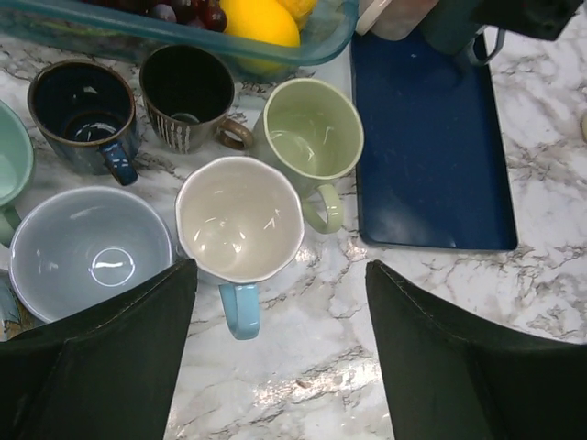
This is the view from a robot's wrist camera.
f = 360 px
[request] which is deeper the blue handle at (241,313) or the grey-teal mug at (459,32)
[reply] grey-teal mug
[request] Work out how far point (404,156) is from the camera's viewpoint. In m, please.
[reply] 0.423
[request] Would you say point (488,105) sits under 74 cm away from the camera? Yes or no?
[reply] Yes
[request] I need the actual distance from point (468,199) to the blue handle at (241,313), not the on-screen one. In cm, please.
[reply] 34.2
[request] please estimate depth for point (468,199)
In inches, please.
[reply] 17.5
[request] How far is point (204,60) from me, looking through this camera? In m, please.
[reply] 0.276
